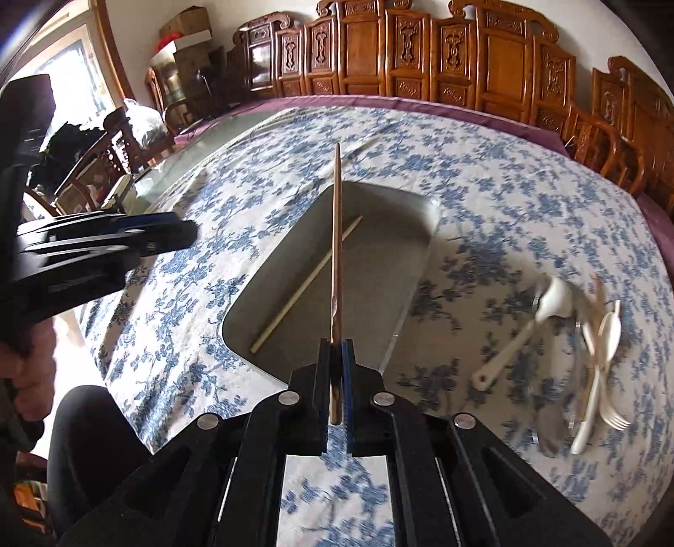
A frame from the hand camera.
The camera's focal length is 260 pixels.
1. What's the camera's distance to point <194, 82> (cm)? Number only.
113.6
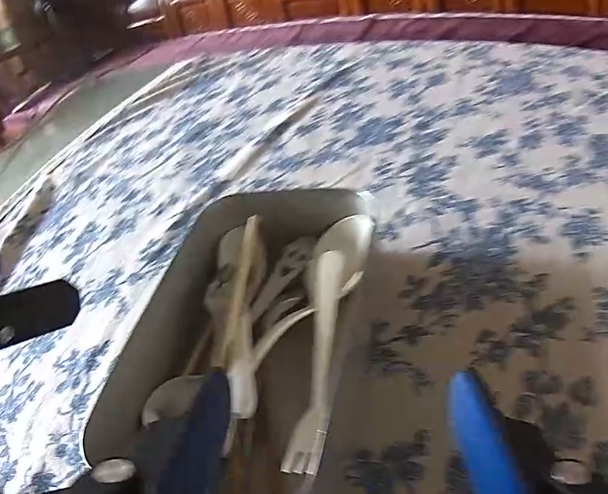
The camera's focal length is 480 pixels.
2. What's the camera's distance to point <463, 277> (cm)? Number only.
29.6
